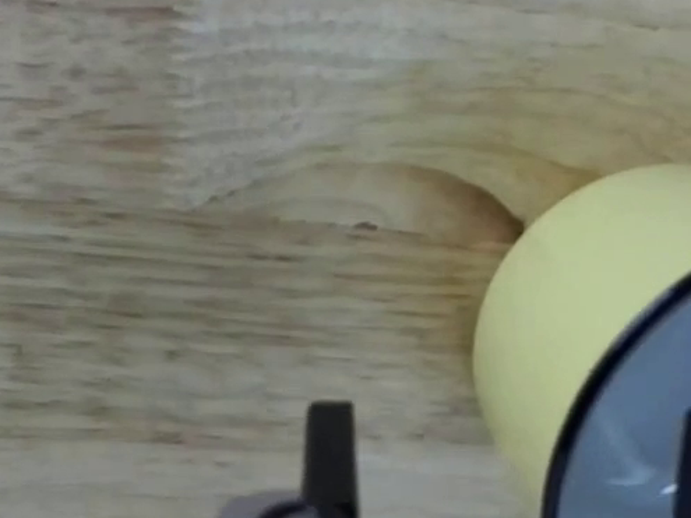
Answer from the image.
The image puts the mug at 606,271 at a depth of 18.0 cm.
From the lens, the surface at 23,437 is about 24.0 cm away.
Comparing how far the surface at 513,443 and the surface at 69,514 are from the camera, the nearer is the surface at 513,443.
